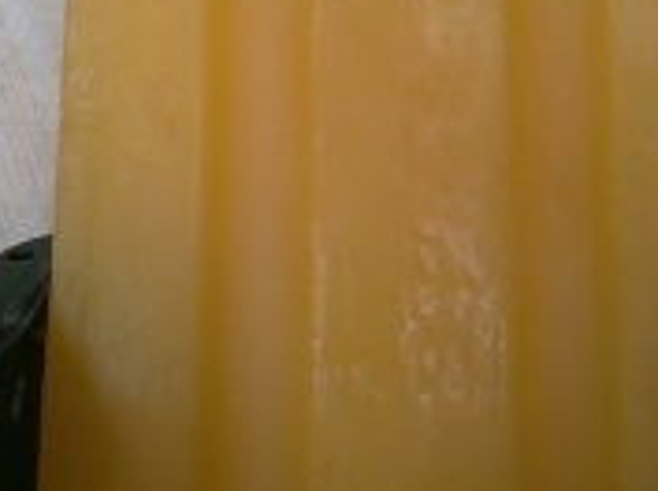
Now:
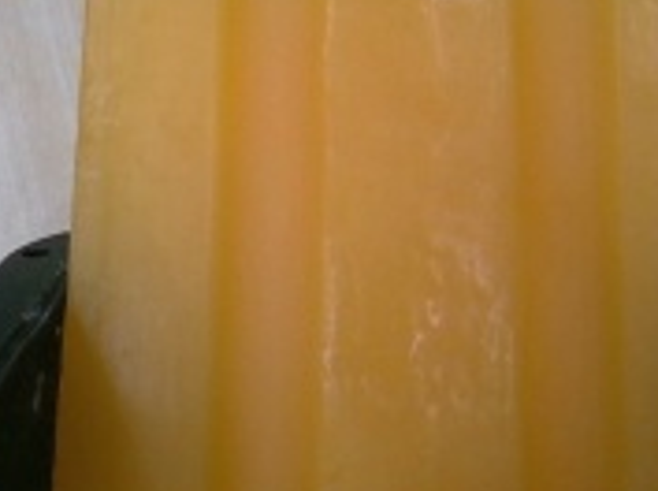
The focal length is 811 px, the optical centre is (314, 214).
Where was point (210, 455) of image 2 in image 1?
moved
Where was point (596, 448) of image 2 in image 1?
moved
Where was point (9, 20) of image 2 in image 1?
out of view
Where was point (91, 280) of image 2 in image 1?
moved
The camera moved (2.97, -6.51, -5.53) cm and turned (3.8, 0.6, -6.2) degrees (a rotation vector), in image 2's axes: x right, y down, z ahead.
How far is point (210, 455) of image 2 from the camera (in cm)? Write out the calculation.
In image 1: it moved, so can't triangulate
Depth by eye ≈ 7.4 cm
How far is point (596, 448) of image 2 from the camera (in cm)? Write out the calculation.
In image 1: it moved, so can't triangulate
Depth by eye ≈ 7.4 cm
